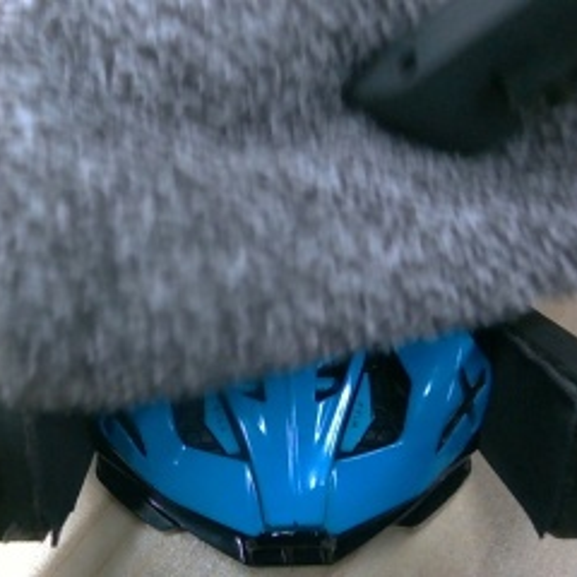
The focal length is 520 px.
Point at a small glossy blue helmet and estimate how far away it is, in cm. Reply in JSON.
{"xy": [280, 465], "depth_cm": 7.3}
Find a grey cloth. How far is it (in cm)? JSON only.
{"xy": [212, 236], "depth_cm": 6.2}
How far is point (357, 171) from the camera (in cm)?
7.1
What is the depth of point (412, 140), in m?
0.078
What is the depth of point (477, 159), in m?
0.079
